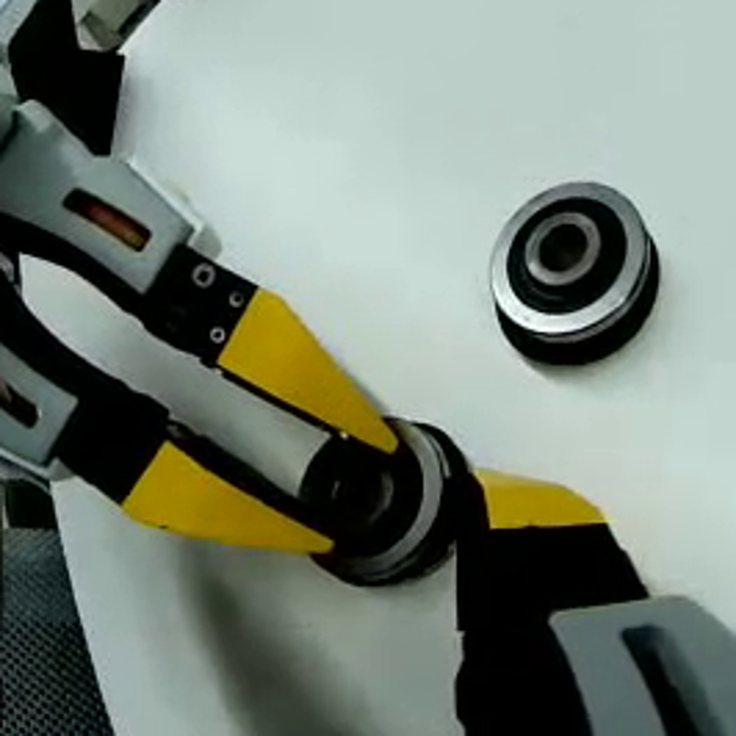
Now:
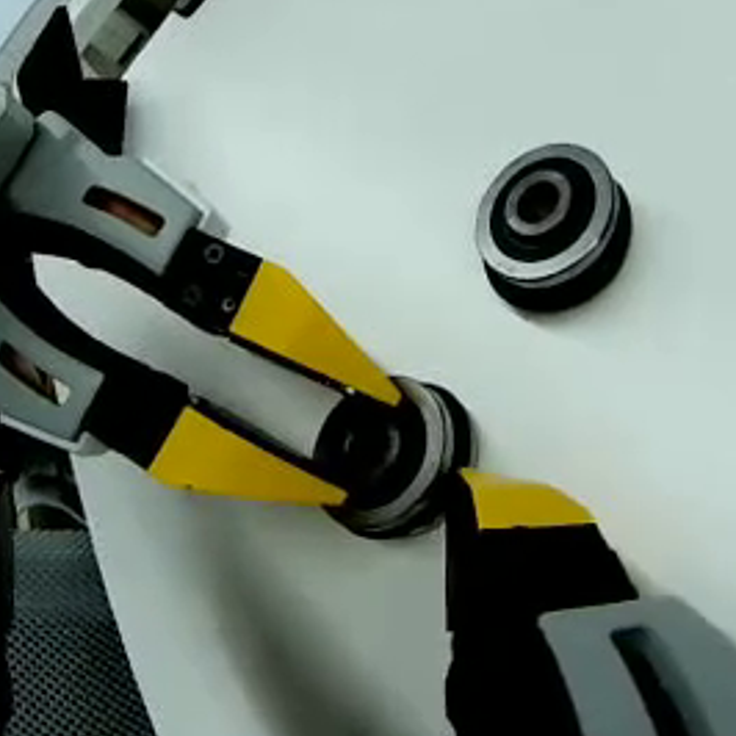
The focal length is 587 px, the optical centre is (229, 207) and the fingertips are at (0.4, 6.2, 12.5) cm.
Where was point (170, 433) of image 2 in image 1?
[146, 469]
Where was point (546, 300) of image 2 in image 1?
[561, 353]
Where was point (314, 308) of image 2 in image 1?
[307, 341]
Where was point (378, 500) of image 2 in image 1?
[368, 550]
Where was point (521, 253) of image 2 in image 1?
[540, 302]
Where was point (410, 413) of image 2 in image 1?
[406, 461]
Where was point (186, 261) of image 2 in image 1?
[173, 281]
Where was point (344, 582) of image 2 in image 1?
[324, 625]
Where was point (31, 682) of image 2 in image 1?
[7, 685]
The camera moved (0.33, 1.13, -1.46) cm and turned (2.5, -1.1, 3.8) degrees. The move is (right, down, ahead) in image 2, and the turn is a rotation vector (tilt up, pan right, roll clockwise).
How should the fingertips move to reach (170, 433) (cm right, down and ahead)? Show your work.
Match in image 1: (146, 469)
Lens distortion: too large to triangulate
Depth by eye ≈ 13.4 cm
Right of the camera ≈ -1.4 cm
Down from the camera ≈ 5.4 cm
Offset = (right, down, depth) - fingertips = (-1.4, 5.4, 13.4) - (0.4, 6.2, 12.5) = (-1.8, -0.8, 0.9) cm
Would the fingertips close on that exact spot? maybe
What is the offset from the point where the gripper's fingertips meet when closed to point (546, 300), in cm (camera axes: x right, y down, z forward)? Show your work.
Match in image 1: (561, 353)
Lens distortion: too large to triangulate
Depth by eye ≈ 13.2 cm
Right of the camera ≈ 8.0 cm
Down from the camera ≈ 2.3 cm
Offset = (right, down, depth) - fingertips = (8.0, 2.3, 13.2) - (0.4, 6.2, 12.5) = (7.6, -3.9, 0.7) cm
Would the fingertips close on that exact spot? no
